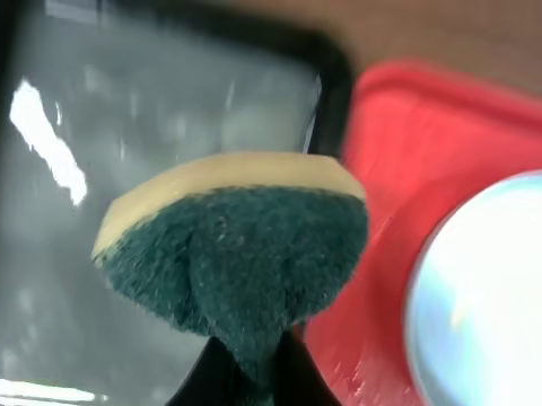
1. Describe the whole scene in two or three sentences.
A dark gripper holds a pinched sponge with a dark green side and a tan side. Behind it are a grey, shiny surface with a black rim and a red, tray-like object. A round, pale item, white with a bluish tint, rests over the red one at the right.
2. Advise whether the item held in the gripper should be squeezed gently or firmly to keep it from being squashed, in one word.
Gently
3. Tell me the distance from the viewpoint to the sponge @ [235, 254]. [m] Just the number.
0.072
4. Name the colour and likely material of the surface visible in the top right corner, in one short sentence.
It is a brown surface that looks like wood.
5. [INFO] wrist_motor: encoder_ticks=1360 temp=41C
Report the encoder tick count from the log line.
1360 ticks
